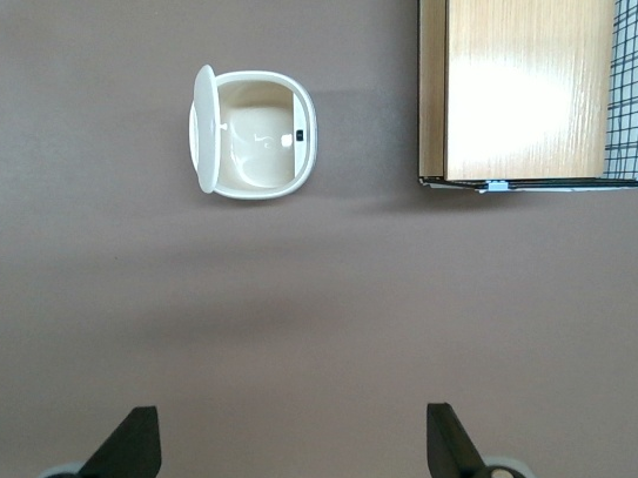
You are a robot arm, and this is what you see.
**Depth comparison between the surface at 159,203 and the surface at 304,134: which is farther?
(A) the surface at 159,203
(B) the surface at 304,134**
(A)

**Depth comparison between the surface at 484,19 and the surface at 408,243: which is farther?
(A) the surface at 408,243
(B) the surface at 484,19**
(A)

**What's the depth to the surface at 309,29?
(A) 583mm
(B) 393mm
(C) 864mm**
(A)

